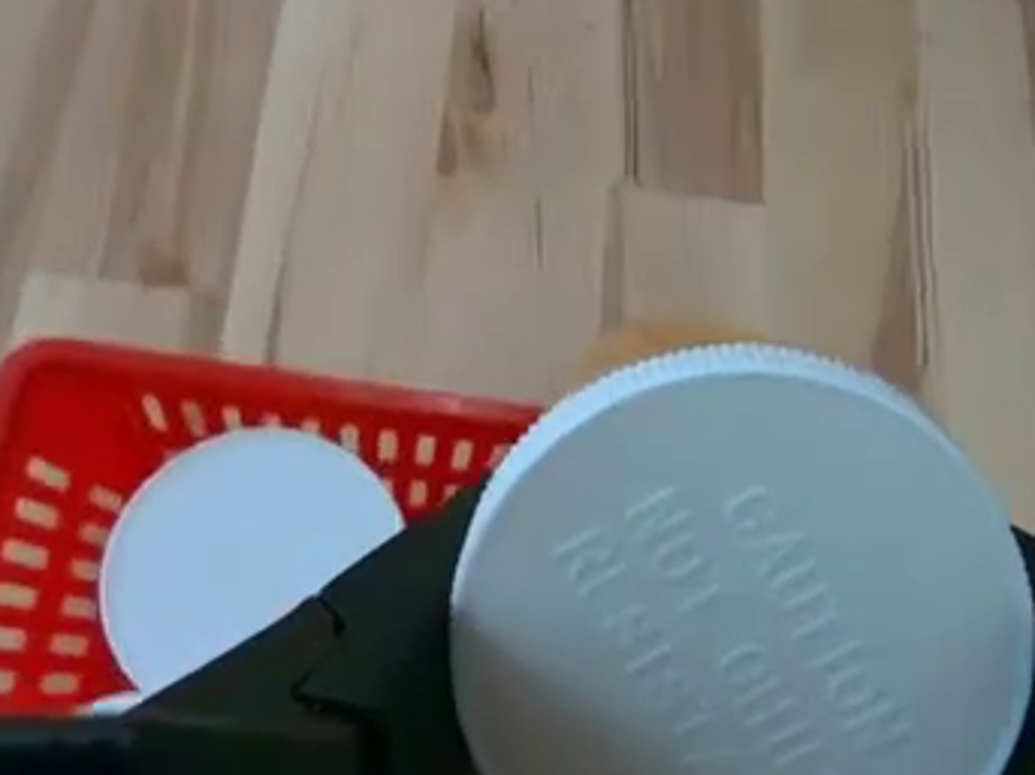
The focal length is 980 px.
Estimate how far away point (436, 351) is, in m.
0.235
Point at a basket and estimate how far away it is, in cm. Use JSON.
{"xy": [98, 408], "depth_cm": 16.4}
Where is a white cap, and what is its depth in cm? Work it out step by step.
Location: (740, 607)
Opposite edges: (454, 621), (1030, 621)
Apparent size = 1030 - 454 = 576 px
Physical size ≈ 4.5 cm
Depth = focal length * physical size / apparent size = 980 * 4.5 / 576 = 7.7 cm
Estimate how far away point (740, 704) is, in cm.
7.6
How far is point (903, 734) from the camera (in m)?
0.076
